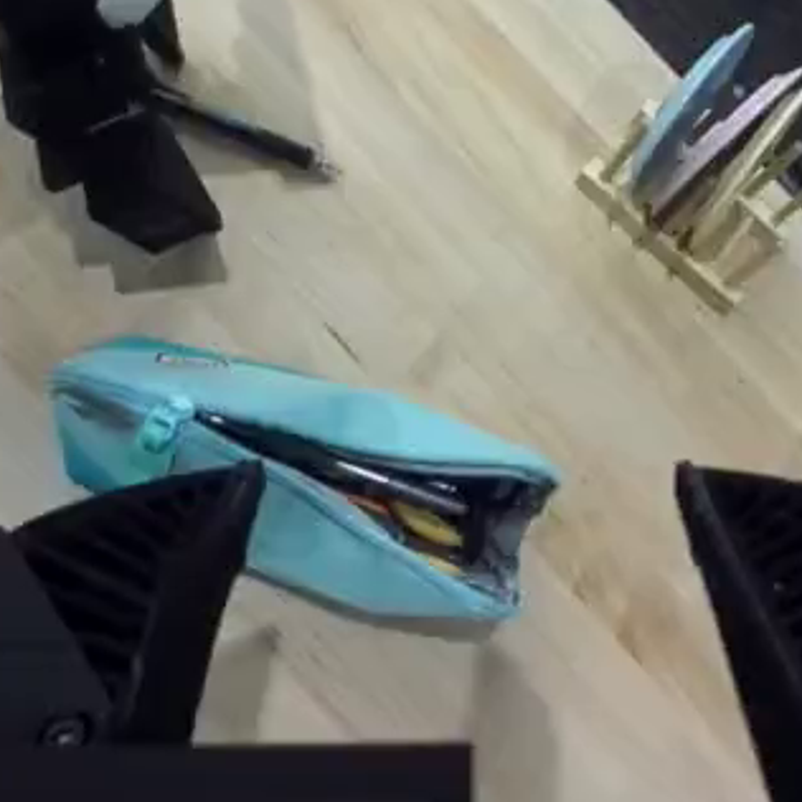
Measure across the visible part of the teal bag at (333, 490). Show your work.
Real size ≈ 22.3 cm
Endpoints: (53, 399), (516, 550)
Size in the image = √((516 - 53)² + (550 - 399)²) = 487 px
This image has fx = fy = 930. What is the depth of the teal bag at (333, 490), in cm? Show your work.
Distance = focal length · real size / size in the image = 930 · 22.3 / 487 = 42.6 cm
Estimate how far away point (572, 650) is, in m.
0.492
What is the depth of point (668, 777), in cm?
48.7
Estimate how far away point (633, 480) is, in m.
0.532
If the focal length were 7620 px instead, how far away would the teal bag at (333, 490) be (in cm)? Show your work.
Distance = focal length · real size / size in the image = 7620 · 22.3 / 487 = 348.9 cm
